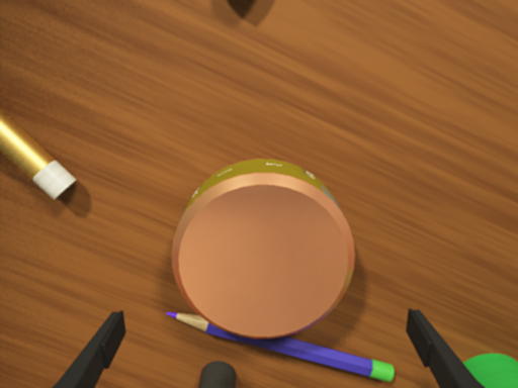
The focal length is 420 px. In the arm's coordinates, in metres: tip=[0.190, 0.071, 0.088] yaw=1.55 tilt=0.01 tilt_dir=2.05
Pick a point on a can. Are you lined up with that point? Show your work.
Can: at (263, 250)
Where the gripper would land: (263, 262)
Gap right in the image ≈ 0.000 m
Gap up in the image ≈ 0.007 m
Image right, in the arm's axes = (cos(yaw), sin(yaw)) = (cos(1.55), sin(1.55)) = (0.021, 1.000)
Image up, in the arm's axes = (-sin(yaw), cos(yaw)) = (-1.000, 0.021)
Move = gap right × image right + gap up × image up = 0.000 × (0.021, 1.000) + 0.007 × (-1.000, 0.021) = (-0.007, 0.000) m
Goal = tip + move = (0.190, 0.071) + (-0.007, 0.000) = (0.183, 0.071) m
Length of the move = √((-0.007)² + 0.000²) = 0.007 m
Lined up (within 0.02 m)? 0.007 < 0.02, so yes
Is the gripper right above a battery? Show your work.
Battery: at (32, 159)
Where the gripper would land: (263, 262)
Gap right in the image ≈ -0.108 m
Gap up in the image ≈ 0.045 m
Image right, in the arm's axes = (cos(yaw), sin(yaw)) = (cos(1.55), sin(1.55)) = (0.021, 1.000)
Image up, in the arm's axes = (-sin(yaw), cos(yaw)) = (-1.000, 0.021)
Move = gap right × image right + gap up × image up = -0.108 × (0.021, 1.000) + 0.045 × (-1.000, 0.021) = (-0.047, -0.107) m
Goal = tip + move = (0.190, 0.071) + (-0.047, -0.107) = (0.143, -0.036) m
Length of the move = √((-0.047)² + (-0.107)²) = 0.117 m
Lined up (within 0.02 m)? 0.117 ≥ 0.02, so no
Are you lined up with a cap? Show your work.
Cap: at (218, 376)
Where the gripper would land: (263, 262)
Gap right in the image ≈ -0.026 m
Gap up in the image ≈ -0.082 m
Image right, in the arm's axes = (cos(yaw), sin(yaw)) = (cos(1.55), sin(1.55)) = (0.021, 1.000)
Image up, in the arm's axes = (-sin(yaw), cos(yaw)) = (-1.000, 0.021)
Move = gap right × image right + gap up × image up = -0.026 × (0.021, 1.000) + (-0.082) × (-1.000, 0.021) = (0.081, -0.028) m
Goal = tip + move = (0.190, 0.071) + (0.081, -0.028) = (0.271, 0.043) m
Length of the move = √(0.081² + (-0.028)²) = 0.086 m
Lined up (within 0.02 m)? 0.086 ≥ 0.02, so no
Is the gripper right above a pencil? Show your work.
Pencil: at (300, 350)
Where the gripper would land: (263, 262)
Gap right in the image ≈ 0.020 m
Gap up in the image ≈ -0.068 m
Image right, in the arm's axes = (cos(yaw), sin(yaw)) = (cos(1.55), sin(1.55)) = (0.021, 1.000)
Image up, in the arm's axes = (-sin(yaw), cos(yaw)) = (-1.000, 0.021)
Move = gap right × image right + gap up × image up = 0.020 × (0.021, 1.000) + (-0.068) × (-1.000, 0.021) = (0.068, 0.019) m
Goal = tip + move = (0.190, 0.071) + (0.068, 0.019) = (0.258, 0.090) m
Length of the move = √(0.068² + 0.019²) = 0.071 m
Lined up (within 0.02 m)? 0.071 ≥ 0.02, so no
